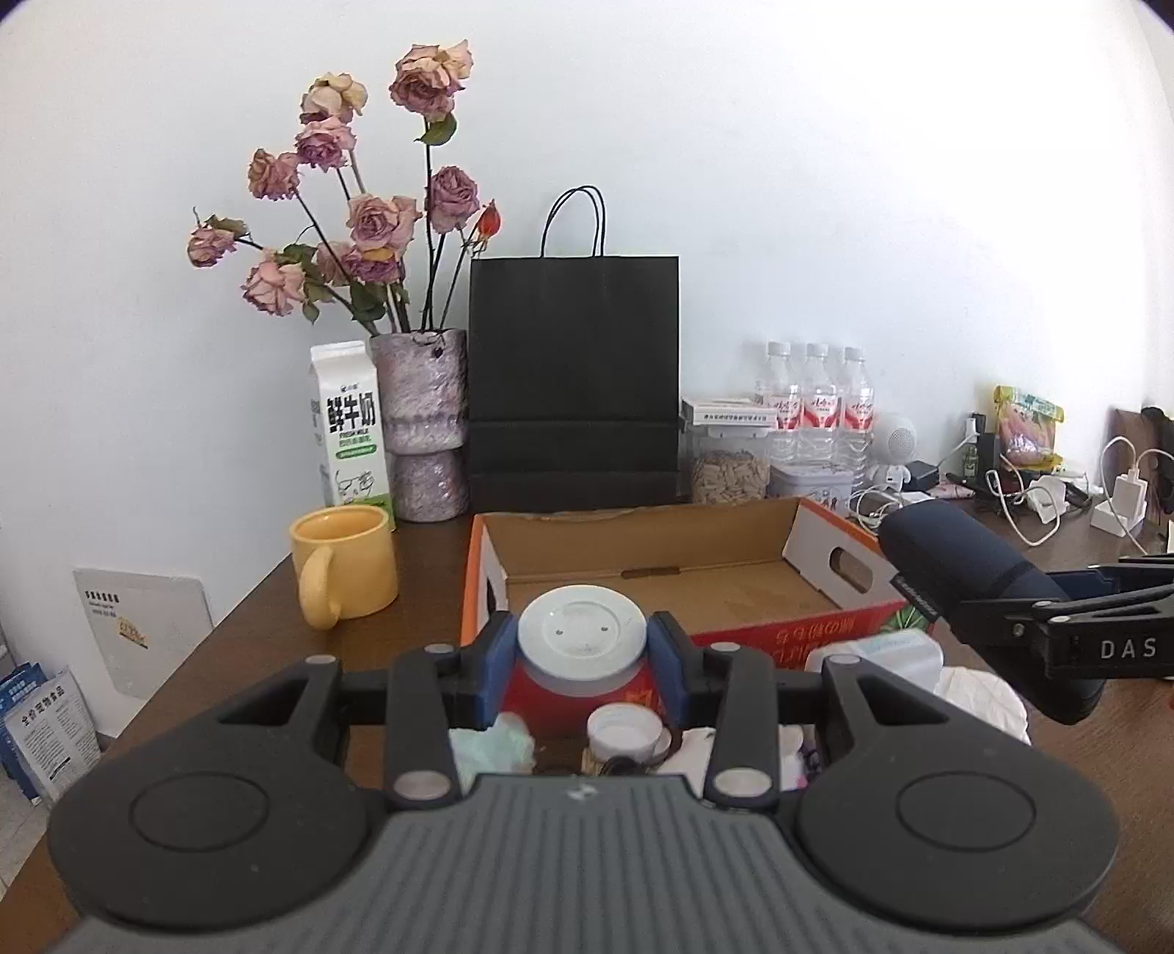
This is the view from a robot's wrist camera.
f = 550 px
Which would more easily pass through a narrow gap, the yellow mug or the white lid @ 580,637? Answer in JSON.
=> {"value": "the white lid"}
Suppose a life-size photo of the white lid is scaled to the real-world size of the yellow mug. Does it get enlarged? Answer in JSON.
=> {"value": "yes"}
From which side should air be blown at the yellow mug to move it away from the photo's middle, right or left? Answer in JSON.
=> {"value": "right"}
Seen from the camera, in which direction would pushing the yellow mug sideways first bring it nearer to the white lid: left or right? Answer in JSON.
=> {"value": "right"}
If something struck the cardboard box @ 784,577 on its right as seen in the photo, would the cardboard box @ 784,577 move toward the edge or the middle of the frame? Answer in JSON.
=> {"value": "the middle"}
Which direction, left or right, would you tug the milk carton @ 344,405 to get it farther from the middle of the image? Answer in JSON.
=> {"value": "left"}
